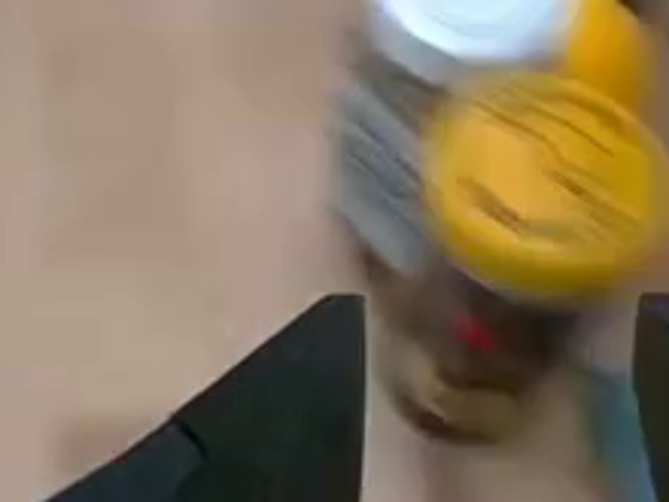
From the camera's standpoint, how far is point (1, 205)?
304mm

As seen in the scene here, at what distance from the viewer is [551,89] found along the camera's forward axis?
0.673ft

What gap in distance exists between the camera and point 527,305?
7.78 inches

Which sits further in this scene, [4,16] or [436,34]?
[4,16]

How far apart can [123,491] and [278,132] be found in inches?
10.39

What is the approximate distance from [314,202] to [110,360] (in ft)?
0.256

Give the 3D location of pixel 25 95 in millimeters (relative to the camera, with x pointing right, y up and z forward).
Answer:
(-99, 51, 324)

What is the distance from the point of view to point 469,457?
27.7 cm

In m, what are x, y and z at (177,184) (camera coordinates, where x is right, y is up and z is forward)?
(-0.049, 0.021, 0.312)

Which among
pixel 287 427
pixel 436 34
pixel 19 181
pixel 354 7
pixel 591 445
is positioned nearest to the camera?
pixel 287 427

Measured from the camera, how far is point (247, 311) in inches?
11.55

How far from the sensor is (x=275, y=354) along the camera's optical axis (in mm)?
88

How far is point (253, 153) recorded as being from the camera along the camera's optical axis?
1.047ft

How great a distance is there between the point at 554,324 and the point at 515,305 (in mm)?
12

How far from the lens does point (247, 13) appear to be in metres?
0.346

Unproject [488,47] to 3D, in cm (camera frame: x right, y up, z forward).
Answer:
(3.4, 4.5, 21.2)

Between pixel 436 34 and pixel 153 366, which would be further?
pixel 153 366

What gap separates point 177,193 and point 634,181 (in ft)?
0.524

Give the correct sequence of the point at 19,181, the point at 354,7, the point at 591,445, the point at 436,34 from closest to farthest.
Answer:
the point at 436,34 → the point at 591,445 → the point at 19,181 → the point at 354,7

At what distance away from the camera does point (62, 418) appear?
0.275 meters

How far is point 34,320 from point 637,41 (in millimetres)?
198

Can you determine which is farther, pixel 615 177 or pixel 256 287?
pixel 256 287

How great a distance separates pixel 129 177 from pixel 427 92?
123 millimetres
